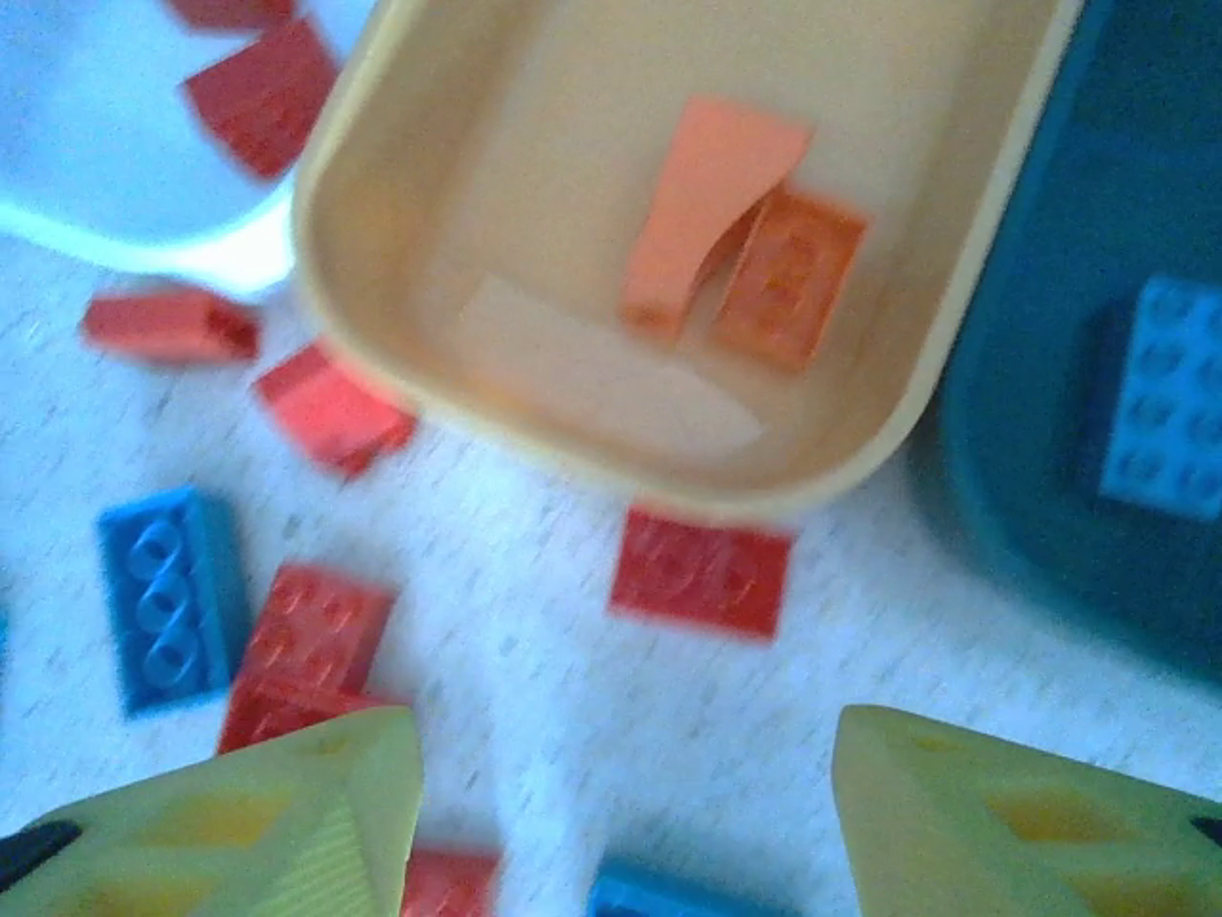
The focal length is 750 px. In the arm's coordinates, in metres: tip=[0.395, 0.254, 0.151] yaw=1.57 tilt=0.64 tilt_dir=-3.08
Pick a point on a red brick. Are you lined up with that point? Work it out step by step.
Red brick: at (701, 570)
Where the gripper would land if it went straight down: (647, 662)
Gap right in the picture ≈ 0.016 m
Gap up in the picture ≈ 0.027 m
Picture right, in the arm's axes = (cos(yaw), sin(yaw)) = (cos(1.57), sin(1.57)) = (0.001, 1.000)
Picture up, in the arm's axes = (-sin(yaw), cos(yaw)) = (-1.000, 0.001)
Move = gap right · picture right + gap up · picture up = 0.016 · (0.001, 1.000) + 0.027 · (-1.000, 0.001) = (-0.027, 0.016) m
Target = tip + move = (0.395, 0.254) + (-0.027, 0.016) = (0.368, 0.270) m
Distance to move = √((-0.027)² + 0.016²) = 0.031 m
Lined up (within 0.02 m)? 0.031 ≥ 0.02, so no
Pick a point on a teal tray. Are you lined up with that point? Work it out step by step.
Teal tray: at (1041, 497)
Where the gripper would land if it went straight down: (647, 662)
Gap right in the picture ≈ 0.121 m
Gap up in the picture ≈ 0.047 m
Picture right, in the arm's axes = (cos(yaw), sin(yaw)) = (cos(1.57), sin(1.57)) = (0.001, 1.000)
Picture up, in the arm's axes = (-sin(yaw), cos(yaw)) = (-1.000, 0.001)
Move = gap right · picture right + gap up · picture up = 0.121 · (0.001, 1.000) + 0.047 · (-1.000, 0.001) = (-0.047, 0.121) m
Target = tip + move = (0.395, 0.254) + (-0.047, 0.121) = (0.348, 0.375) m
Distance to move = √((-0.047)² + 0.121²) = 0.130 m
Lined up (within 0.02 m)? 0.130 ≥ 0.02, so no
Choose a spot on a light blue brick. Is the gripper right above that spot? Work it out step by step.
Light blue brick: at (1163, 396)
Where the gripper would land if it went straight down: (647, 662)
Gap right in the picture ≈ 0.146 m
Gap up in the picture ≈ 0.072 m
Picture right, in the arm's axes = (cos(yaw), sin(yaw)) = (cos(1.57), sin(1.57)) = (0.001, 1.000)
Picture up, in the arm's axes = (-sin(yaw), cos(yaw)) = (-1.000, 0.001)
Move = gap right · picture right + gap up · picture up = 0.146 · (0.001, 1.000) + 0.072 · (-1.000, 0.001) = (-0.072, 0.146) m
Target = tip + move = (0.395, 0.254) + (-0.072, 0.146) = (0.323, 0.400) m
Distance to move = √((-0.072)² + 0.146²) = 0.163 m
Lined up (within 0.02 m)? 0.163 ≥ 0.02, so no
